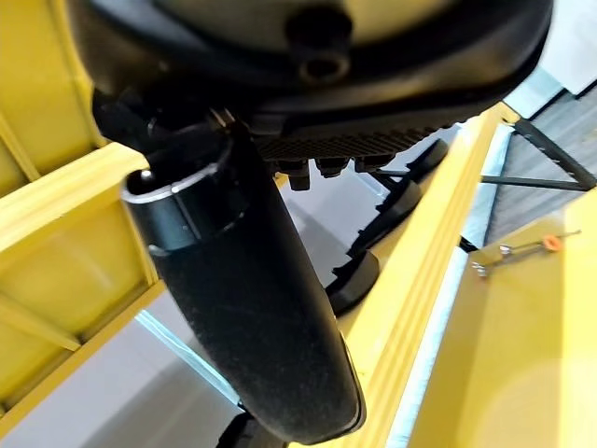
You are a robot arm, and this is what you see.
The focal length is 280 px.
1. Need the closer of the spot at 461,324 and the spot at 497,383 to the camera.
The spot at 497,383.
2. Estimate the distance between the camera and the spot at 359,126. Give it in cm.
Estimated at 6.2 centimeters.
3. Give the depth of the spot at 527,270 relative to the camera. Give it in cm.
Somewhere near 78.8 centimeters.
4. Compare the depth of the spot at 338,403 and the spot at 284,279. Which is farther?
The spot at 338,403 is more distant.
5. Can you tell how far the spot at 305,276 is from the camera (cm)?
About 7.3 centimeters from the camera.
